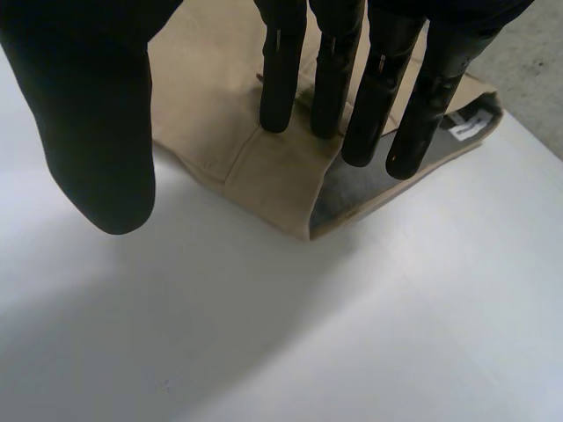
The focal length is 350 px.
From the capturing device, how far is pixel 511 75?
0.578 m

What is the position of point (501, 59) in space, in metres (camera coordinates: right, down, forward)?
(0.379, -0.253, 0.582)

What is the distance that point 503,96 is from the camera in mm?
593

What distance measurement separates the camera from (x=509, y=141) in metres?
0.506

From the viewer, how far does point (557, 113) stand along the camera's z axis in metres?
0.548

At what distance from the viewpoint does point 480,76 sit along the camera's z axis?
609mm

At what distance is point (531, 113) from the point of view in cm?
57.1

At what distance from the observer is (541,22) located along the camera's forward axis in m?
0.536

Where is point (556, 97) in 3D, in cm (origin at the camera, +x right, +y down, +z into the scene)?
(44.1, -17.6, 54.4)

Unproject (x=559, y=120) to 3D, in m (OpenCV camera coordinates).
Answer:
(0.449, -0.141, 0.549)

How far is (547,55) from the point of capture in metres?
0.540

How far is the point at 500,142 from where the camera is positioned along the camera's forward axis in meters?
0.490
